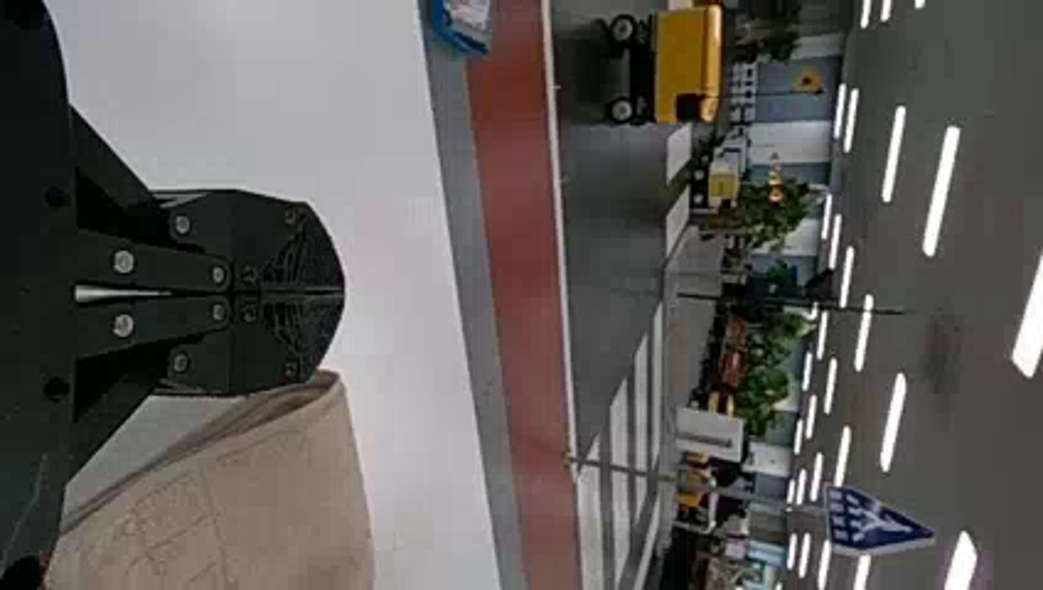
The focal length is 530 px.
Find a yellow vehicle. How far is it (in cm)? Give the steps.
Pixel: (672, 43)
Opposite edges: (630, 65), (719, 65)
Size in the image = 719 - 630 = 89 px
Real size ≈ 64.9 cm
Depth = focal length * real size / size in the image = 530 * 64.9 / 89 = 386.5 cm
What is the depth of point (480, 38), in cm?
190.3
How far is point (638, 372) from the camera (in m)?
5.593
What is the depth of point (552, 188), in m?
3.079
